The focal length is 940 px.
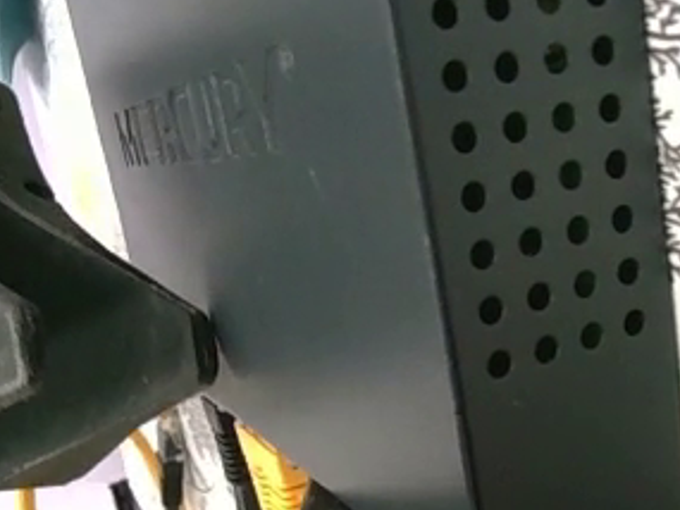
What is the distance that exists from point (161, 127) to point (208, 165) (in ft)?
0.085

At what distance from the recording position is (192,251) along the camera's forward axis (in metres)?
0.164

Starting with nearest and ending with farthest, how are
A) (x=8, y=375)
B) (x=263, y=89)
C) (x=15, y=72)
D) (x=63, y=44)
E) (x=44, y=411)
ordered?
(x=263, y=89) → (x=8, y=375) → (x=44, y=411) → (x=63, y=44) → (x=15, y=72)

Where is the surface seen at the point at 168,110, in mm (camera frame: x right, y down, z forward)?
(-27, -23, 157)

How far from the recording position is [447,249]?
81 mm

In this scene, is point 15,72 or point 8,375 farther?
point 15,72

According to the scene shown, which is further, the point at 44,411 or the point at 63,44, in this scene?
the point at 63,44

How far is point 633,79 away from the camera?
85 mm

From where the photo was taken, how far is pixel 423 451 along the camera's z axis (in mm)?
92

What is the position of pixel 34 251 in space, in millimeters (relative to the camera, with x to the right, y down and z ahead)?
(-60, 0, 190)

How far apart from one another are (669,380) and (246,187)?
62 millimetres

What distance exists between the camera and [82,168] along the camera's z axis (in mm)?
450

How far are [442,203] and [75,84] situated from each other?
1.170 feet

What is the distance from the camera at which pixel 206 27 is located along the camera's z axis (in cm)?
12.7

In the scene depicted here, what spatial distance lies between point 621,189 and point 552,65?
0.042 ft

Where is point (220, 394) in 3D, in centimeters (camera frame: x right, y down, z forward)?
(-2.1, 2.5, 16.9)

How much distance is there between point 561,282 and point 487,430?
1.5 centimetres

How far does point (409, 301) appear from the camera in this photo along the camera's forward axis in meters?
0.087

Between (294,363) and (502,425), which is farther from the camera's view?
(294,363)

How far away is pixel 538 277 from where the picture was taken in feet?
0.274

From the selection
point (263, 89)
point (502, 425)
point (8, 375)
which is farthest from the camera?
point (8, 375)

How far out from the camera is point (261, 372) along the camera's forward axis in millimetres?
142
